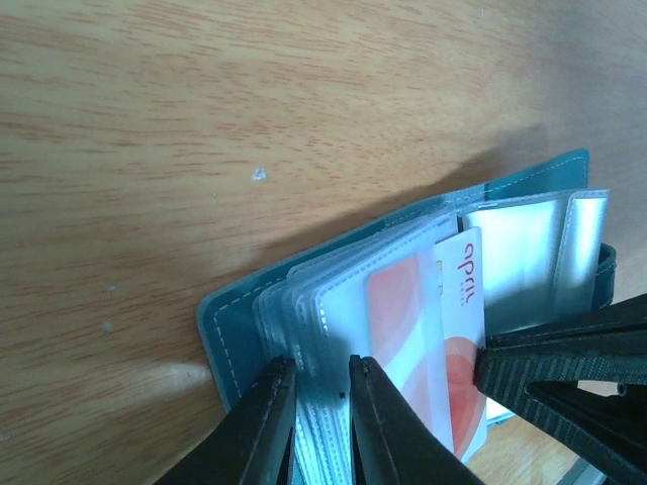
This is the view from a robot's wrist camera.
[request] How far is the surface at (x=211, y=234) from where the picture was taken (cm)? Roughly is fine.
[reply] Close to 9cm.
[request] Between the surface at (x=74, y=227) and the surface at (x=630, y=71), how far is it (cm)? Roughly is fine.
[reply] The distance is about 29cm.
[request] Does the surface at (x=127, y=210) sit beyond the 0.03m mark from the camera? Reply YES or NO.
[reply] YES
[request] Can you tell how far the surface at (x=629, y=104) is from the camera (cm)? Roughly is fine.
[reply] Estimated at 23cm.
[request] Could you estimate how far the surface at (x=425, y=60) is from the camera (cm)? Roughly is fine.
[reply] It's roughly 12cm from the lens.
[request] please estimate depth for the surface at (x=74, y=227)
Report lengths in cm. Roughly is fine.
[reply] 7cm from the camera.
